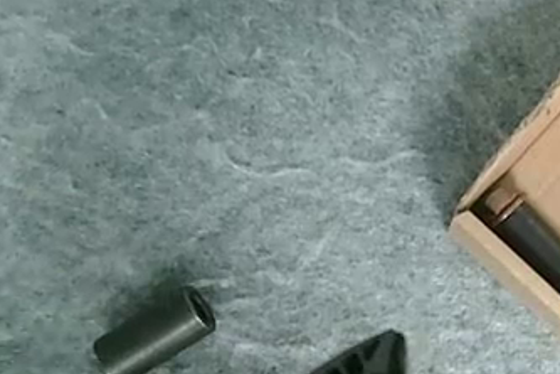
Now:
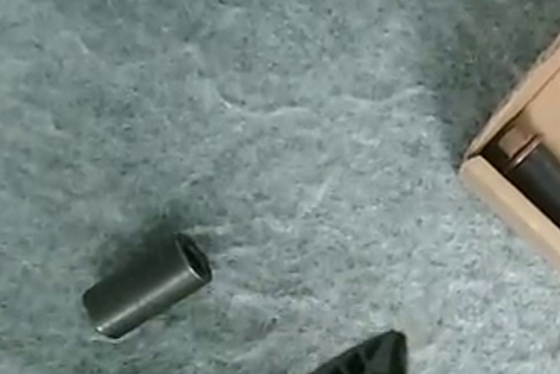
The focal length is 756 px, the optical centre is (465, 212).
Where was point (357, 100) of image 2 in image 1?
[354, 162]
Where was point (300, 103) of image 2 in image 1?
[301, 165]
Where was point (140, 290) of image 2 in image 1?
[148, 339]
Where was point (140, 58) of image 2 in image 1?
[154, 123]
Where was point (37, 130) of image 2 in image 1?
[56, 189]
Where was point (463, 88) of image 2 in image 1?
[452, 151]
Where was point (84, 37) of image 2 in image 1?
[103, 104]
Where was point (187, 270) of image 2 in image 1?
[194, 318]
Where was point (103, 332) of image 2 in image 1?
out of view
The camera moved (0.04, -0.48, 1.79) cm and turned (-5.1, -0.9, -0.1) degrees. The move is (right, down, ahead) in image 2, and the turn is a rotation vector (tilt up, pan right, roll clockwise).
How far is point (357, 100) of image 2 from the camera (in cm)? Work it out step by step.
Match in image 1: (354, 162)
Lens distortion: small
Without the rotation = (354, 162) rotated by (5.1, 0.9, 0.1) degrees = (365, 94)
Shift in x = 365 - 357 = 8 px, too small to triangulate
Depth ~ 24.5 cm
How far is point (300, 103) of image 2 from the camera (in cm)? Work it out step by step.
Match in image 1: (301, 165)
Lens distortion: small
Without the rotation = (301, 165) rotated by (5.1, 0.9, 0.1) degrees = (312, 97)
Shift in x = 312 - 300 = 12 px
Pixels from centre = 312 - 465 = -153 px
Depth = (focal length * move right - pixels from centre * move ahead) / shift = (756 * 0.04 - (-153) * 1.79) / 12 = (30.24 - (-273.87)) / 12 = 304.11 / 12 = 25.3 cm
